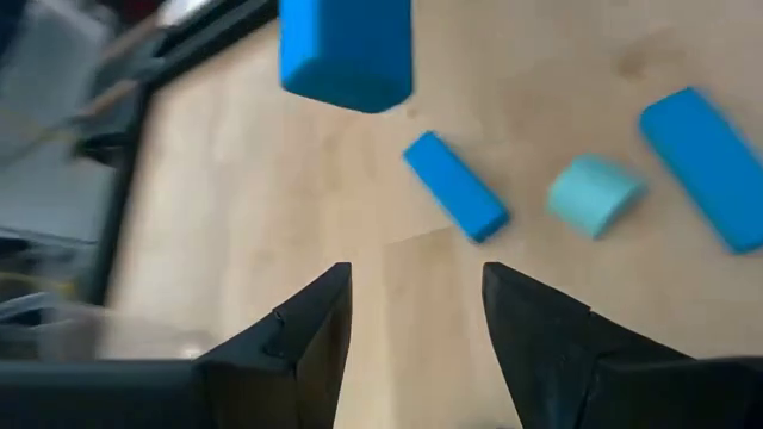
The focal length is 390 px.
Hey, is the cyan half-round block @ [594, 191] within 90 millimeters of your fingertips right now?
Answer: nope
